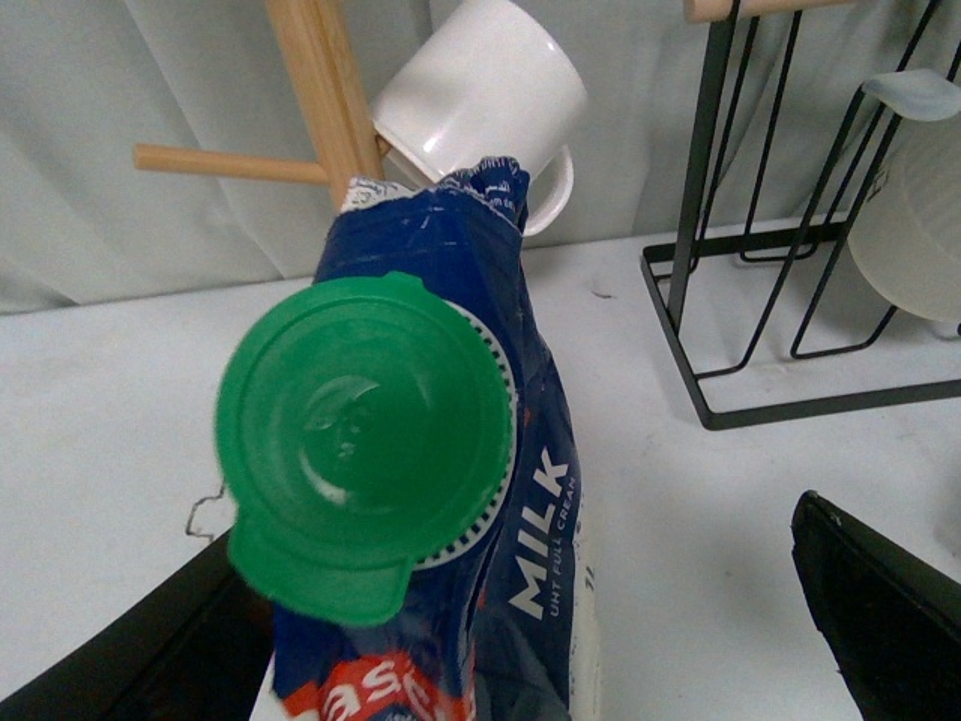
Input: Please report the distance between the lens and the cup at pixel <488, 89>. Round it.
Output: About 21cm.
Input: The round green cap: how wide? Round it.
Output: About 3cm.
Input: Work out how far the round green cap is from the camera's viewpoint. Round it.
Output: About 6cm.
